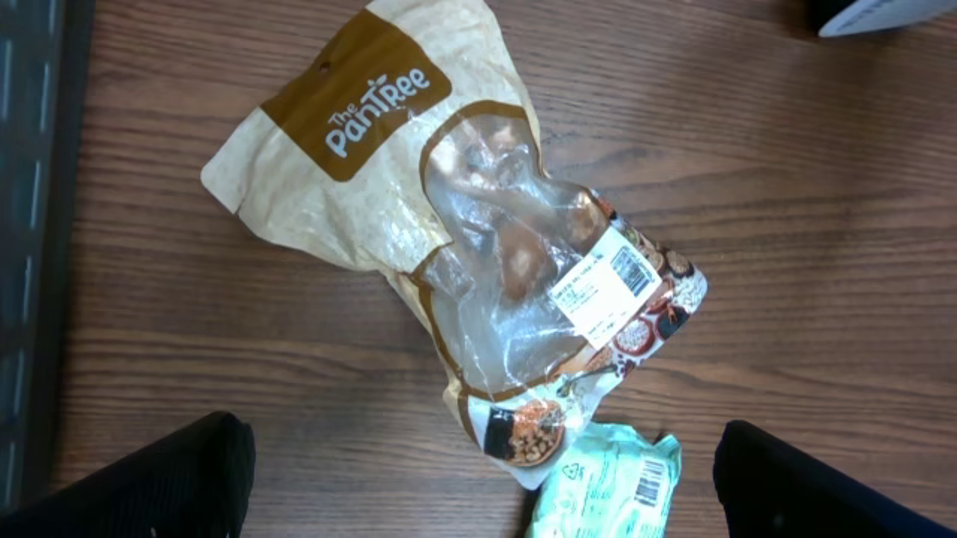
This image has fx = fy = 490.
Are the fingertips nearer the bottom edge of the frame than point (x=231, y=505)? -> no
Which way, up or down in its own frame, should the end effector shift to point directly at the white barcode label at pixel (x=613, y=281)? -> down
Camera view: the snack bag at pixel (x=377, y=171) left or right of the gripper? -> left
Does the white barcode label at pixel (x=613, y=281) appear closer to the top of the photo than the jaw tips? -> yes
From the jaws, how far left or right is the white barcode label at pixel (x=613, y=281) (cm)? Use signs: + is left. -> -6.4
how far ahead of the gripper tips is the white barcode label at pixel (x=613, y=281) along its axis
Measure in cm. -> 13.5
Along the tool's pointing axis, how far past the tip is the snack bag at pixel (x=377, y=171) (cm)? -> 12.5
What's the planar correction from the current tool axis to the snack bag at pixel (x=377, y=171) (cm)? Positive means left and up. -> (4.1, 2.1)
